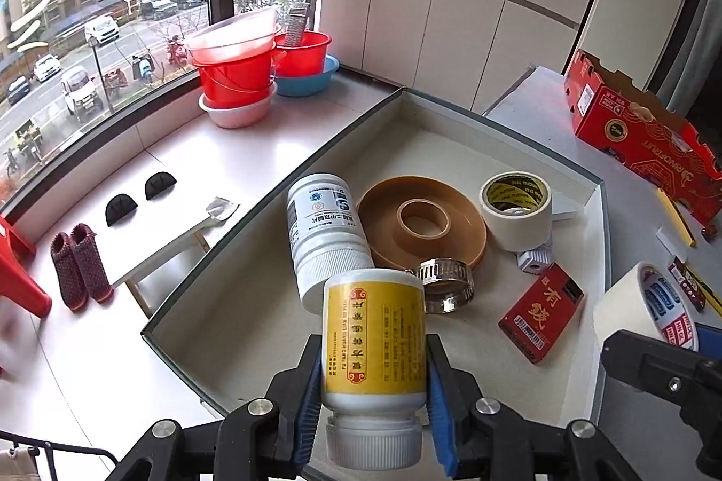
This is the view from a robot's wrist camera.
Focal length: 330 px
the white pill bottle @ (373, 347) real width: 3cm
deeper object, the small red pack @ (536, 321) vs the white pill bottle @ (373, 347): the small red pack
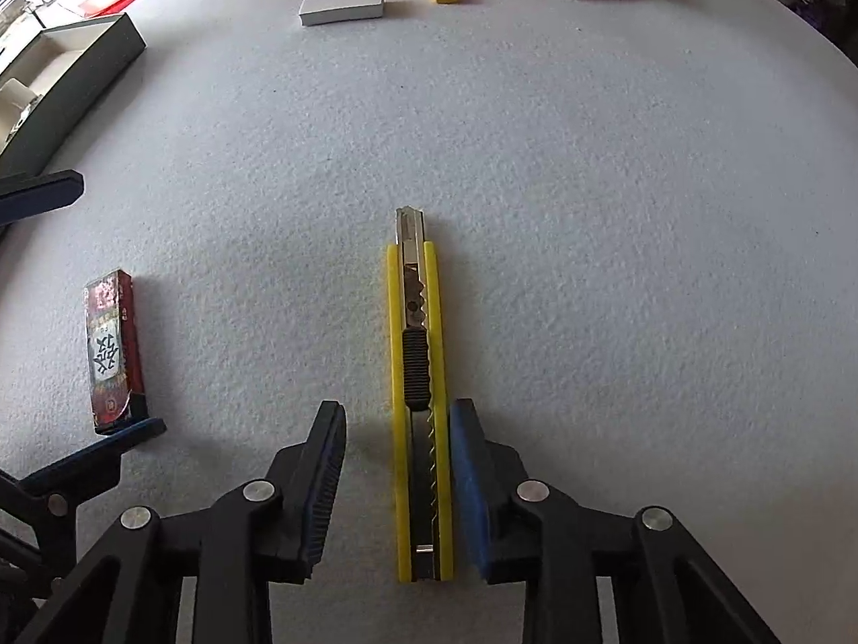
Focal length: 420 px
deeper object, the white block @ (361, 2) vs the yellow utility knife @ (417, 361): the white block
